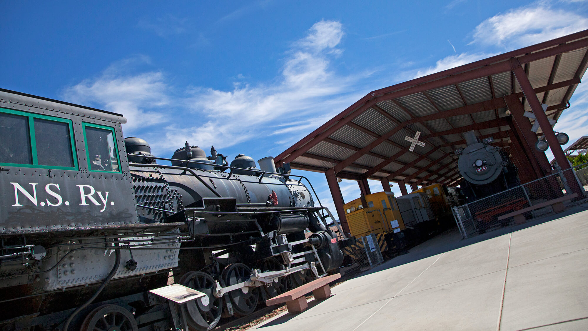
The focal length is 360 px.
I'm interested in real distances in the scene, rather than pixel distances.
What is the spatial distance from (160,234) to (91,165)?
4.66 ft

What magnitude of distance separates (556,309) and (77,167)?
223 inches

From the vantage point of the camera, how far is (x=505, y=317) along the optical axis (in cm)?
347

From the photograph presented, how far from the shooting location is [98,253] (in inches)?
193

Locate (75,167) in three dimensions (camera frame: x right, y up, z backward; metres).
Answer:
(-2.93, -0.03, -4.81)

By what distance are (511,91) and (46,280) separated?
69.2ft

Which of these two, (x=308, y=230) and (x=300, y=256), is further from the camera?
(x=308, y=230)

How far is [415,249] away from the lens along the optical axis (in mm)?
16594

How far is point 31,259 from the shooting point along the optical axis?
13.4 ft

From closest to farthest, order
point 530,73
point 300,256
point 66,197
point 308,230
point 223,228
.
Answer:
point 66,197 → point 223,228 → point 300,256 → point 308,230 → point 530,73

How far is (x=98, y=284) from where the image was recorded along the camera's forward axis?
5227 millimetres

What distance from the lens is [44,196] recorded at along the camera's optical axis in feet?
14.2

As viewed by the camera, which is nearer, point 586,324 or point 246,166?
point 586,324

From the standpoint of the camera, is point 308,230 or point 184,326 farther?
point 308,230

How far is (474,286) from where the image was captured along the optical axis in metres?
5.13

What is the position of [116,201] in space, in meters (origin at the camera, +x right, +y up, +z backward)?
(-2.54, -0.52, -5.14)

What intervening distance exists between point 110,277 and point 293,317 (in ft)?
11.3

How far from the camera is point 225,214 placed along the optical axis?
7.45 metres

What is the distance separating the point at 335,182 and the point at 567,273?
17695 mm

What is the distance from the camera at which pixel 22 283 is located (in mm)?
4258

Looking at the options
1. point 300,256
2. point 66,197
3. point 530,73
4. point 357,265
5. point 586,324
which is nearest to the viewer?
point 586,324

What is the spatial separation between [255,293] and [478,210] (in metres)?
10.7

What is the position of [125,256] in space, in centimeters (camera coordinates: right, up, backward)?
(-245, -132, -520)
